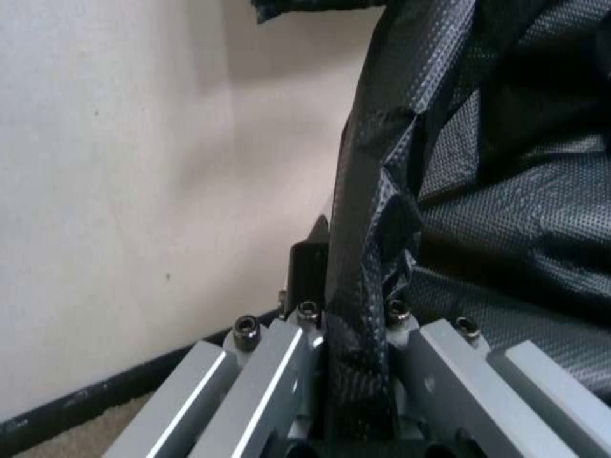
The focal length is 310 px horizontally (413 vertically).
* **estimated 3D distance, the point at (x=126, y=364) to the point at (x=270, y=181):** 249mm
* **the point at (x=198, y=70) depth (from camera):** 231mm
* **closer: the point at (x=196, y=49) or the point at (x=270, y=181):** The point at (x=196, y=49)
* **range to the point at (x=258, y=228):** 350mm
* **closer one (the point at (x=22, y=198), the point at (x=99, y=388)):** The point at (x=22, y=198)
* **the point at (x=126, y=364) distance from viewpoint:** 376mm
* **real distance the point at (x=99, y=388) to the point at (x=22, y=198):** 228mm
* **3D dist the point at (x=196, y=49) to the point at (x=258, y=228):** 162mm
